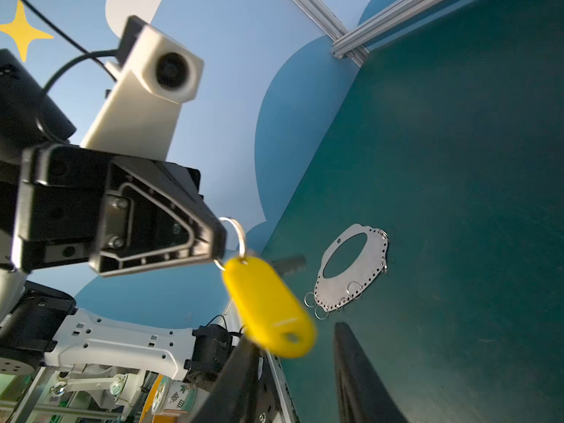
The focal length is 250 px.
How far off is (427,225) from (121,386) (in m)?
1.444

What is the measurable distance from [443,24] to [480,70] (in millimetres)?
196

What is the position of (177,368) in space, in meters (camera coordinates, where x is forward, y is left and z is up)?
(0.419, 0.166, -0.234)

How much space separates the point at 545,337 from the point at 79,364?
533 mm

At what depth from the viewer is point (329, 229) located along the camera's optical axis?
511mm

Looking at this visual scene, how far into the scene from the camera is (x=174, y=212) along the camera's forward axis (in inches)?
5.12

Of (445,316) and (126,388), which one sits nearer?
(445,316)

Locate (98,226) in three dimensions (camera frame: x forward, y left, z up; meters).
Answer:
(0.143, 0.102, -0.008)

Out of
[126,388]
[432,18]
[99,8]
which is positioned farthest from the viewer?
[126,388]

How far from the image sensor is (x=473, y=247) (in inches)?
10.46

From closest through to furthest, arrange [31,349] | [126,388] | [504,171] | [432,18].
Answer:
[504,171] → [31,349] → [432,18] → [126,388]

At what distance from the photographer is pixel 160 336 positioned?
43.1cm

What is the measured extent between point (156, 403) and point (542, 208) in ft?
2.880

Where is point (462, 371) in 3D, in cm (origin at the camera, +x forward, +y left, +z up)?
(23.7, -17.4, -14.3)

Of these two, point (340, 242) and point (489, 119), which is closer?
point (489, 119)

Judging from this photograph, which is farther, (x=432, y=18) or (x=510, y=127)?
(x=432, y=18)

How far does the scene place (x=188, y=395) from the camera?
2.340ft

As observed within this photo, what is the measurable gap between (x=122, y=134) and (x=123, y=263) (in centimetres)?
6.7

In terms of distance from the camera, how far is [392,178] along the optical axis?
16.27 inches

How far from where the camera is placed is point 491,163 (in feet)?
0.923

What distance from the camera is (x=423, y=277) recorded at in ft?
0.990

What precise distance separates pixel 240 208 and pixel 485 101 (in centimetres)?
60.6

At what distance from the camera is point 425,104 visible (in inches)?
16.26
